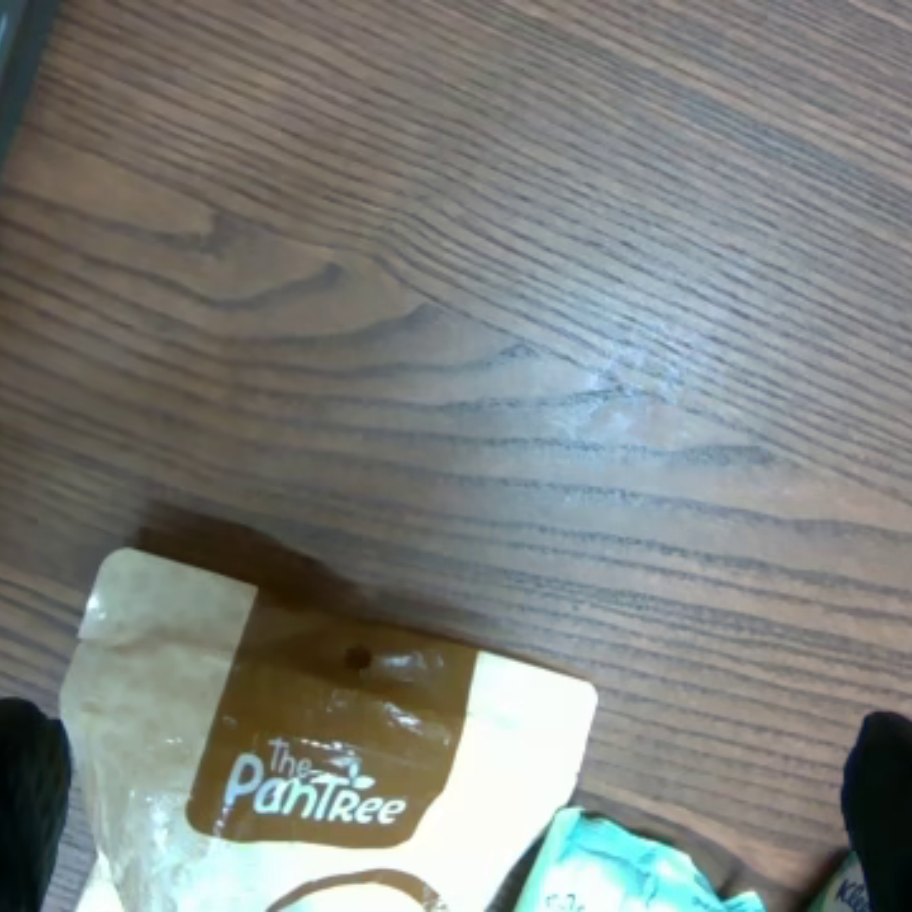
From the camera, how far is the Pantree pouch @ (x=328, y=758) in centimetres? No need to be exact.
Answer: 23cm
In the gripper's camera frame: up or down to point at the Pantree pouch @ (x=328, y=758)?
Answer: Down
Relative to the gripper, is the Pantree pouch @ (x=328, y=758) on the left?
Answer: Yep
